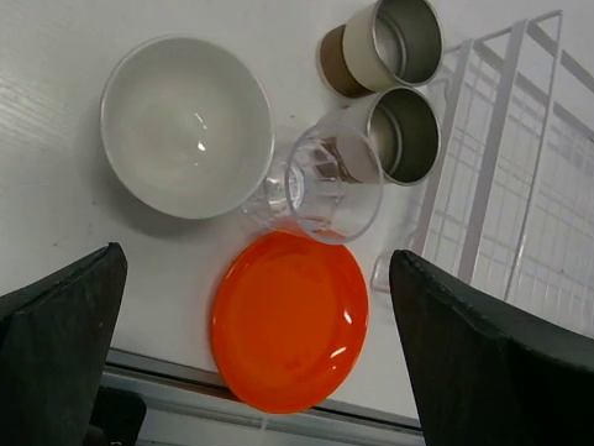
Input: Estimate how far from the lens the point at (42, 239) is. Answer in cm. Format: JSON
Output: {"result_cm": 31}
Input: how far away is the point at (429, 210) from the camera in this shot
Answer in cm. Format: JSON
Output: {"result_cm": 43}
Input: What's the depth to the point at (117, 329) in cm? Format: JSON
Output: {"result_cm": 34}
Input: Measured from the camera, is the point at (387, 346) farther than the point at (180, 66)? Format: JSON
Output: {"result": true}
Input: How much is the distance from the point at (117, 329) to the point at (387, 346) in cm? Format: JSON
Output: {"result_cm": 26}
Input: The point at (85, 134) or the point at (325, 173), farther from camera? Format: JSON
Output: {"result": "point at (325, 173)"}
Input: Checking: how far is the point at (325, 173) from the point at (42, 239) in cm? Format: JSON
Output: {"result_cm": 24}
